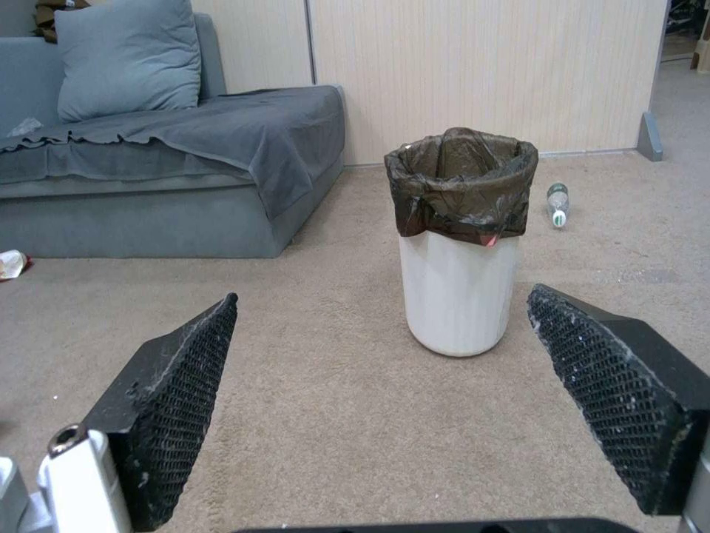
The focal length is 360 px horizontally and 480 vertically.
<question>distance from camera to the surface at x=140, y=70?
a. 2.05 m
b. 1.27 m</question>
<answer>b. 1.27 m</answer>
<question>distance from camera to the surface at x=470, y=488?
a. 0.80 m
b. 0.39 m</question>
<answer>b. 0.39 m</answer>
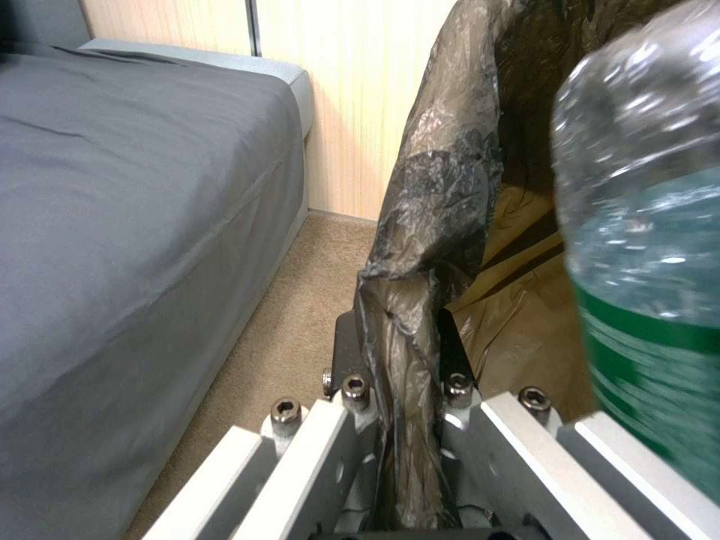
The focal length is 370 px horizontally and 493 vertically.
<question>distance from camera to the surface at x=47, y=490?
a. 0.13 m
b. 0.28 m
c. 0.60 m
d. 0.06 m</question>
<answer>b. 0.28 m</answer>
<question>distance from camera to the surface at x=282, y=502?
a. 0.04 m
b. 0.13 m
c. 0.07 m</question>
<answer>c. 0.07 m</answer>
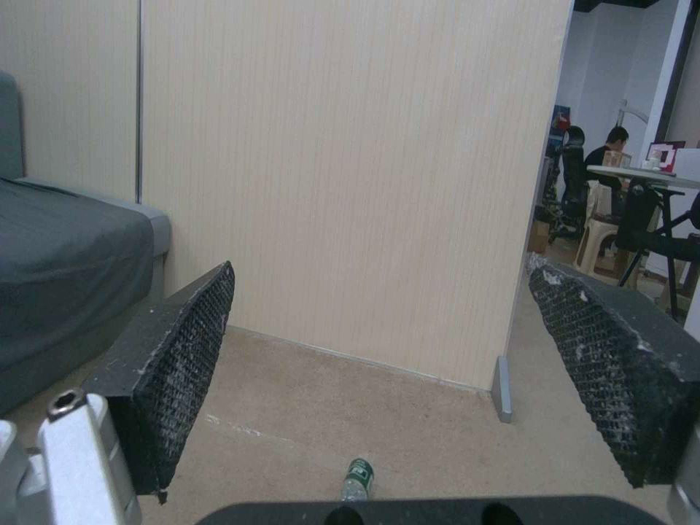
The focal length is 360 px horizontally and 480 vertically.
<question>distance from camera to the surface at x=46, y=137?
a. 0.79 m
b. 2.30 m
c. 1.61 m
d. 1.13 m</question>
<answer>d. 1.13 m</answer>
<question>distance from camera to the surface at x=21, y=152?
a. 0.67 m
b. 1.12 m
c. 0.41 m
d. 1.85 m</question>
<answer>b. 1.12 m</answer>
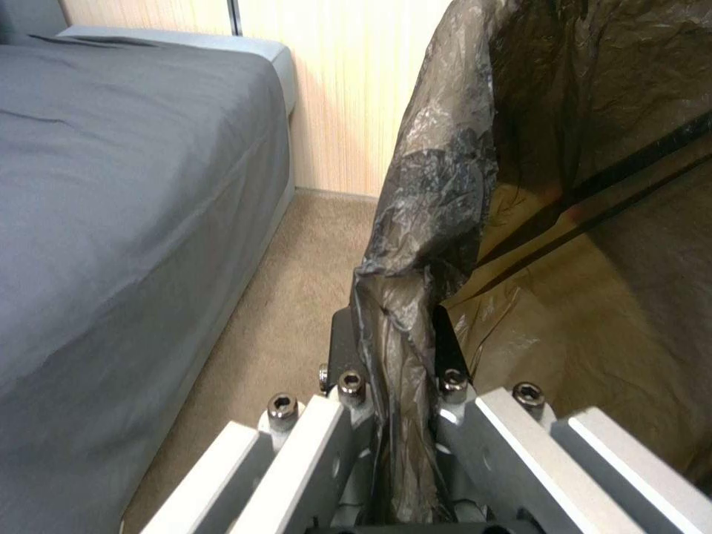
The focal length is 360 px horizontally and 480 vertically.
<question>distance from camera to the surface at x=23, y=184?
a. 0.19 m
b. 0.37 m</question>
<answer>b. 0.37 m</answer>
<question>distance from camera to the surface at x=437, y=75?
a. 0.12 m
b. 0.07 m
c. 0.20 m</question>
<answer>a. 0.12 m</answer>
